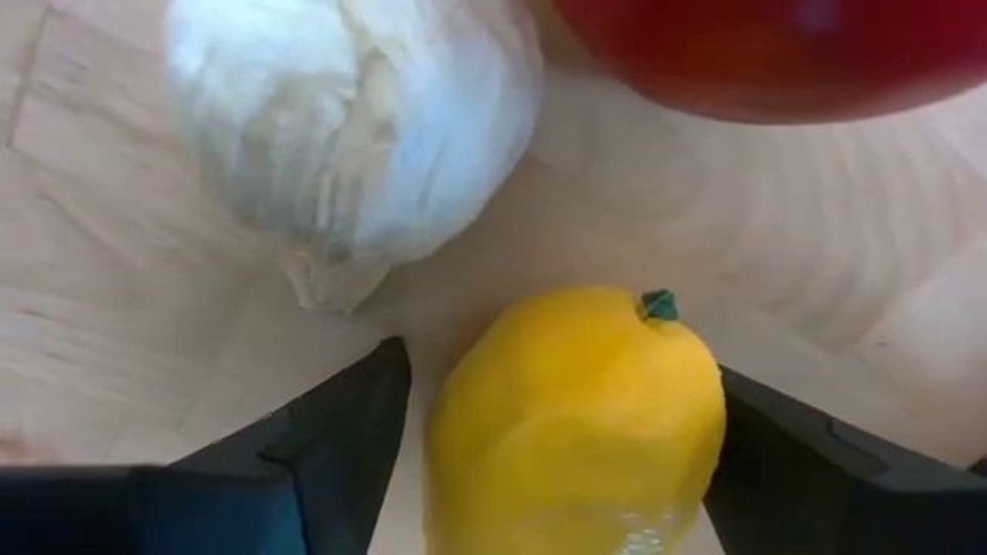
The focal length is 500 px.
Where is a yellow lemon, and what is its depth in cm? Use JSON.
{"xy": [579, 417], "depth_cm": 7.0}
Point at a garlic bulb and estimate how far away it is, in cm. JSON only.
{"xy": [347, 125], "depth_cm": 5.0}
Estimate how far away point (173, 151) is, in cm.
8.6
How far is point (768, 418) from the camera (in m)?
0.07
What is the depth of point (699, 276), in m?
0.11
